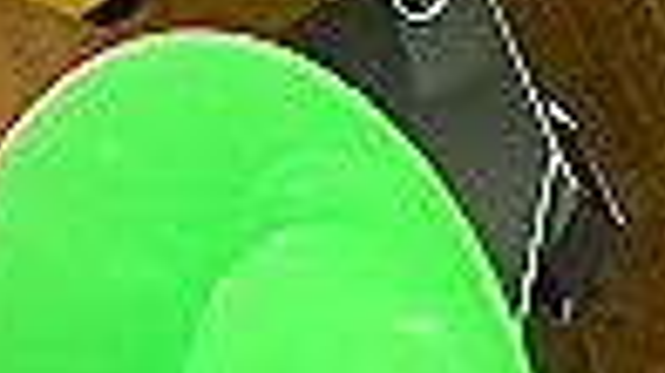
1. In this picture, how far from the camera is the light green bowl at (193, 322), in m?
0.199
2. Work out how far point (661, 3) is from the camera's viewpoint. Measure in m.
0.689
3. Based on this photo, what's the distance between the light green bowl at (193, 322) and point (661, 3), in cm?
70.2
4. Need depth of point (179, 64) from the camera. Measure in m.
0.164
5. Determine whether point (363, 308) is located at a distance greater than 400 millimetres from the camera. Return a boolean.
false
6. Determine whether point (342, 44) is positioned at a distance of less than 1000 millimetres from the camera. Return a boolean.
true
